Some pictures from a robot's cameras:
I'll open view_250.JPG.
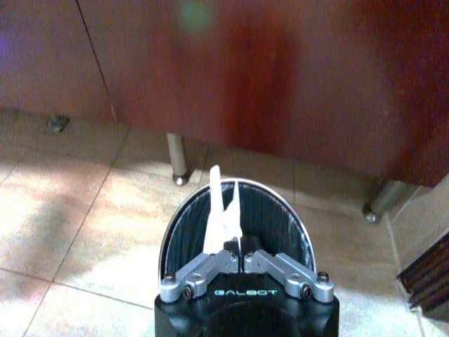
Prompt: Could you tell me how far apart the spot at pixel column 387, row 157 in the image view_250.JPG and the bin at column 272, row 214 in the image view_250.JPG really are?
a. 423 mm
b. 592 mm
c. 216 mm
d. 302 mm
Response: d

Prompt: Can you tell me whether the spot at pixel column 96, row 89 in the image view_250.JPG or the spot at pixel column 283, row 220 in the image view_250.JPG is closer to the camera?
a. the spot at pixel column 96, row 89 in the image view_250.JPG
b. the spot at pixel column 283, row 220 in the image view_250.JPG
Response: b

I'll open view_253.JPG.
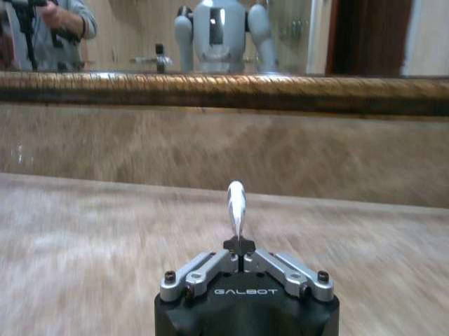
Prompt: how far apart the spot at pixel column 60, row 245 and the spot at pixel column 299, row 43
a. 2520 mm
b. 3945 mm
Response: a

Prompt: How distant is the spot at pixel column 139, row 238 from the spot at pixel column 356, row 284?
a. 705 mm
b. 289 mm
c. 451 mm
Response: b

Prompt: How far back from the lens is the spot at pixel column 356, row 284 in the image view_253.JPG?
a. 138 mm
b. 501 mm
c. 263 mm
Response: c

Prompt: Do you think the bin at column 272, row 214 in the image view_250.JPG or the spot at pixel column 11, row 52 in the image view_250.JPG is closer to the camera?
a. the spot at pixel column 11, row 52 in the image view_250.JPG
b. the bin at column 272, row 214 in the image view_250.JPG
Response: b

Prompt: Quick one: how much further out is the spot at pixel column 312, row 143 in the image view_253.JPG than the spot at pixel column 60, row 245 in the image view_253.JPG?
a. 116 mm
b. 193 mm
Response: a

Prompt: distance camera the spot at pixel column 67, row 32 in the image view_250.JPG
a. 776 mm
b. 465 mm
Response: b

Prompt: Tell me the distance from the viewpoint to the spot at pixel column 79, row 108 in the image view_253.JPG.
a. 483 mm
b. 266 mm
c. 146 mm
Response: a

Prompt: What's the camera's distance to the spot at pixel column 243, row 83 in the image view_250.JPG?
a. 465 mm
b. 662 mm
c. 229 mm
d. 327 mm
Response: a

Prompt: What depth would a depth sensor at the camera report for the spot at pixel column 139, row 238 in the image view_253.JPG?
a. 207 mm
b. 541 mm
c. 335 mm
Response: c

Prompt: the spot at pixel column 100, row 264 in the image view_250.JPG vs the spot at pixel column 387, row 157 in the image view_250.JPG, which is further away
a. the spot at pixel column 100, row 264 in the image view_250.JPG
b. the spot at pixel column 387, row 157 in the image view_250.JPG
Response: a

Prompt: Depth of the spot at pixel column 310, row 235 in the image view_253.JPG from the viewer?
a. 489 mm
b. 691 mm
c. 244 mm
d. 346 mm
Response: d

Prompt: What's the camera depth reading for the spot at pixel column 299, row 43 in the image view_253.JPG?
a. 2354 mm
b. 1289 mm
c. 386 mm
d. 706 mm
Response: a

